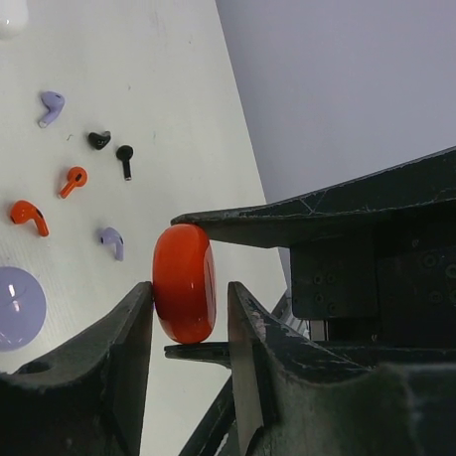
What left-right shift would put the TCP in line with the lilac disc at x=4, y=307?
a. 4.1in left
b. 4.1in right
a.
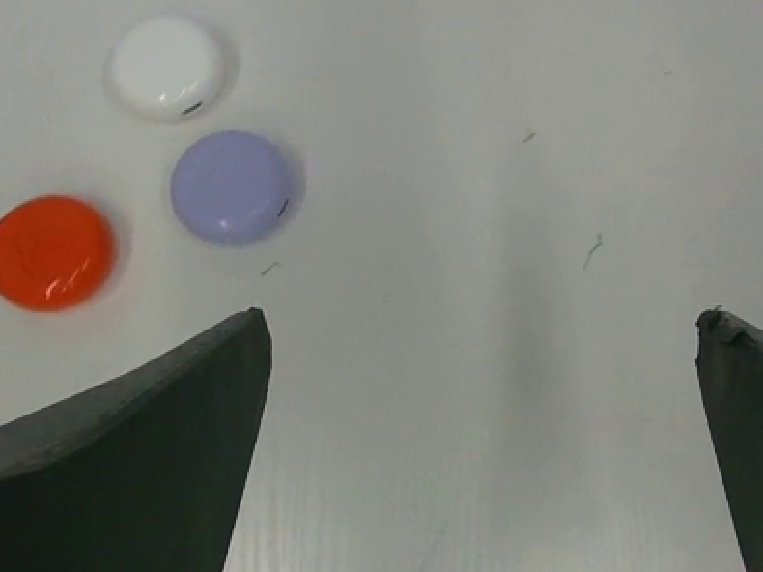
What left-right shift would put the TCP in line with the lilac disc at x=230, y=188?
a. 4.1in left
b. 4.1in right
a.
